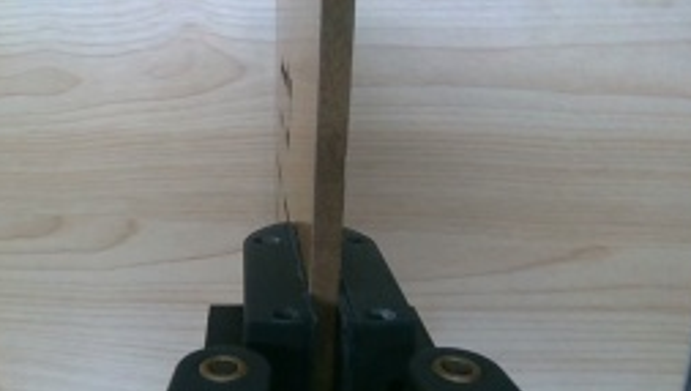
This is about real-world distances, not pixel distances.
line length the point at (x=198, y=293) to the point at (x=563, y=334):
6 inches
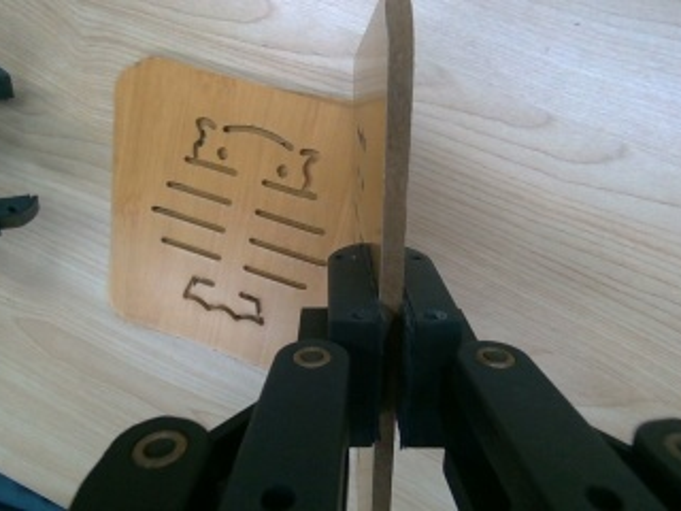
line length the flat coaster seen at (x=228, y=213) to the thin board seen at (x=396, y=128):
7 inches
